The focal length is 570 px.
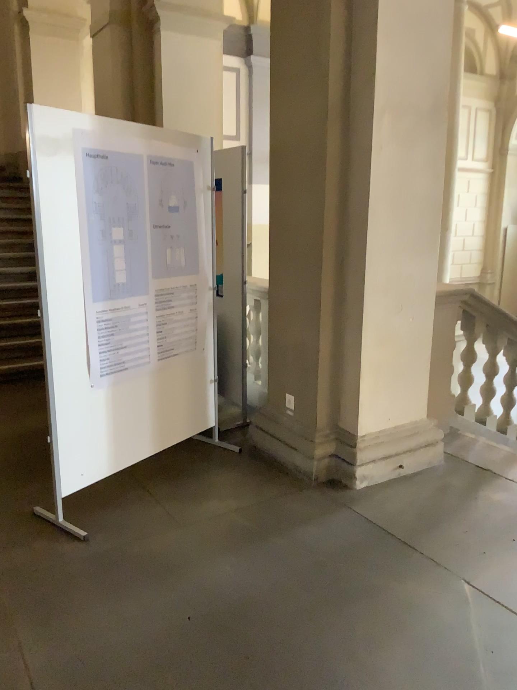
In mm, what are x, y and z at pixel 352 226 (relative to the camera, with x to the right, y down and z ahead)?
(501, -626, 3076)

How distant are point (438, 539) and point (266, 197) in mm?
2179

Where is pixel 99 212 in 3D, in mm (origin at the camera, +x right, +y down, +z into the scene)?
(-773, -628, 2766)

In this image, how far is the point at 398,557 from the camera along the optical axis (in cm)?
253

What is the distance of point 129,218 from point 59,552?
1639mm

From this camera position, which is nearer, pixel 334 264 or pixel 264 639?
pixel 264 639

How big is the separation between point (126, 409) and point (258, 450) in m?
0.98

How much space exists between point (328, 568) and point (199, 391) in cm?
149

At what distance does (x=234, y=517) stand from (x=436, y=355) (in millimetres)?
1700

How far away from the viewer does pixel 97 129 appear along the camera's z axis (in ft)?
8.89

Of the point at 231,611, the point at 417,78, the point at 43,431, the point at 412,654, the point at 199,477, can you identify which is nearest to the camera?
the point at 412,654

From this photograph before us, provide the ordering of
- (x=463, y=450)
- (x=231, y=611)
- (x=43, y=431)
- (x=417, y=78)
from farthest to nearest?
(x=43, y=431) > (x=463, y=450) > (x=417, y=78) > (x=231, y=611)

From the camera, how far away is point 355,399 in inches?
127

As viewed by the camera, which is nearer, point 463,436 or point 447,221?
point 447,221

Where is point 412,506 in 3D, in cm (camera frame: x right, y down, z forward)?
(79, 85, 298)

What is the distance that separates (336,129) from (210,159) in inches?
44.0

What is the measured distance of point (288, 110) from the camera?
323cm

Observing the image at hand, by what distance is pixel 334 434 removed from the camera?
3262 millimetres

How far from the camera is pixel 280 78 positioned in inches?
129

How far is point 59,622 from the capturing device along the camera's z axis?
6.97ft

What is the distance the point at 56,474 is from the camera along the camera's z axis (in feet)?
9.03

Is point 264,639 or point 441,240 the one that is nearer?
point 264,639

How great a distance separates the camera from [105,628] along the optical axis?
2.10 m
